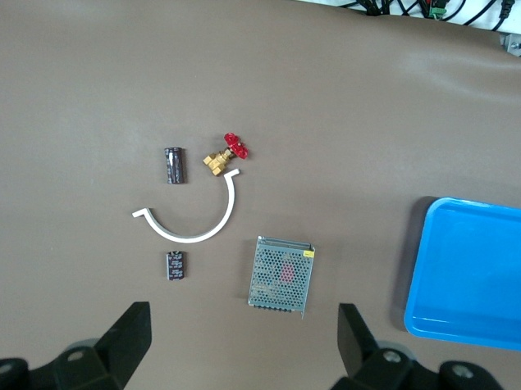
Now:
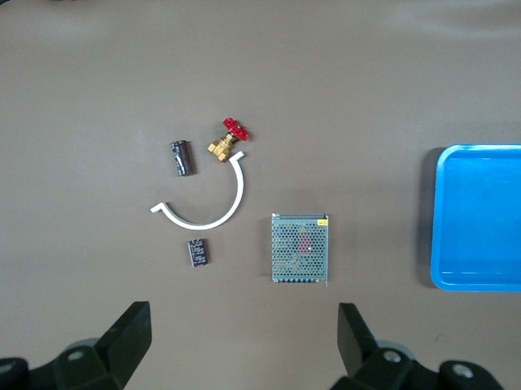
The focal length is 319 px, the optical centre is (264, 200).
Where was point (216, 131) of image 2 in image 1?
[214, 143]
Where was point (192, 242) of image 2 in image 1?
[171, 253]
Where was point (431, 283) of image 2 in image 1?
[403, 326]
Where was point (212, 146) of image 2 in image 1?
[208, 158]
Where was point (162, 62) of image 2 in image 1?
[169, 63]
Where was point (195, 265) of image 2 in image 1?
[171, 278]
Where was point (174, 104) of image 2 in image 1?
[175, 108]
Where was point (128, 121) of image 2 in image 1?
[122, 117]
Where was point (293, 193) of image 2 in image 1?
[282, 219]
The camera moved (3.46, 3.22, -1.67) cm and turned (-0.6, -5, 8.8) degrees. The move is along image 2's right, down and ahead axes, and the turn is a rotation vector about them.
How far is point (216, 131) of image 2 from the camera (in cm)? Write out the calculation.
Same point in image 1: (214, 143)
Lens distortion: small
Without the rotation = (214, 143) rotated by (0.6, 5, -8.8) degrees = (234, 146)
Parallax in x = 234 − 216 = 18 px
Pixels from centre = 234 − 264 = -30 px
Depth = (focal length × move right − pixels from centre × move ahead) / parallax = (319 × 3.46 − (-30) × (-1.67)) / 18 = (1103.74 − 50.1) / 18 = 1053.64 / 18 = 58.5 cm
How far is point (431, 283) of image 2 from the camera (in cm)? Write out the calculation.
Same point in image 1: (403, 326)
Lens distortion: small
Without the rotation = (403, 326) rotated by (0.6, 5, -8.8) degrees = (455, 302)
Parallax in x = 455 − 431 = 24 px
Pixels from centre = 455 − 264 = 191 px
Depth = (focal length × move right − pixels from centre × move ahead) / parallax = (319 × 3.46 − 191 × (-1.67)) / 24 = (1103.74 − (-318.97)) / 24 = 1422.71 / 24 = 59.3 cm
